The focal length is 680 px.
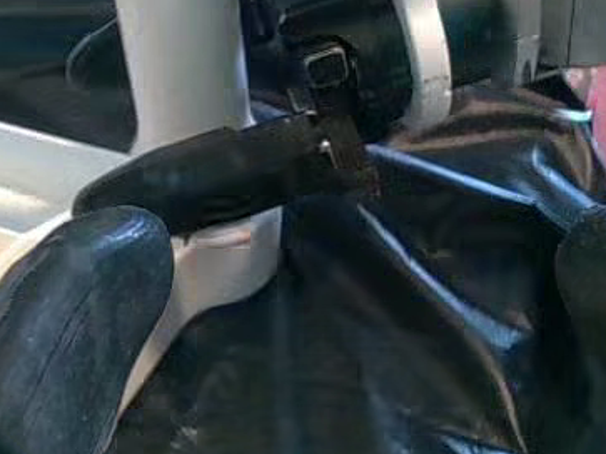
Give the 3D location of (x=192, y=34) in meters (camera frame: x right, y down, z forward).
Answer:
(-0.033, -0.058, 0.199)

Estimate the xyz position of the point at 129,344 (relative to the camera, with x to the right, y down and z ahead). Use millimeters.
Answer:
(-22, 15, 90)

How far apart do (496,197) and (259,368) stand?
118mm

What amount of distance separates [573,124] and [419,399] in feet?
0.596

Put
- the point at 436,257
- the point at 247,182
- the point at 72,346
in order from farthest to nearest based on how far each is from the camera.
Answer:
the point at 436,257
the point at 247,182
the point at 72,346

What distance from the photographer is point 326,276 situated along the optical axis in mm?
260

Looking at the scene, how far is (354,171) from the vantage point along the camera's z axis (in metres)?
0.186

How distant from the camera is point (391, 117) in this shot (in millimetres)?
204

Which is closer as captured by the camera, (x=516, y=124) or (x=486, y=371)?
(x=486, y=371)

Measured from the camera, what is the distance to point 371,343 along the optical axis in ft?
0.782

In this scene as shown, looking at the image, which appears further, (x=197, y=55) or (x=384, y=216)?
(x=384, y=216)

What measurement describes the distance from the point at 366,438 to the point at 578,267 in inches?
5.19

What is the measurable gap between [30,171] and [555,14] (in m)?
0.198

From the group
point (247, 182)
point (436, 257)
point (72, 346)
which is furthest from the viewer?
point (436, 257)

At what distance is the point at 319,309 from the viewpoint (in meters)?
0.250

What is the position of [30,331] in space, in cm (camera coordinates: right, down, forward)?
(-2.6, 1.0, 6.6)

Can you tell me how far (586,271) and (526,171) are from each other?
0.222 m

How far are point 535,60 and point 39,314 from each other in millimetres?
190

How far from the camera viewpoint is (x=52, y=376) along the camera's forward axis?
6.7 cm

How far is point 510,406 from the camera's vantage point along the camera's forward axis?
8.80 inches

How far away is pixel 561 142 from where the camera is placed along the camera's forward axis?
1.064 ft

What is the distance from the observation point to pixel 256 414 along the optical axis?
0.221 m

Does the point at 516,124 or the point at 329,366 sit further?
the point at 516,124
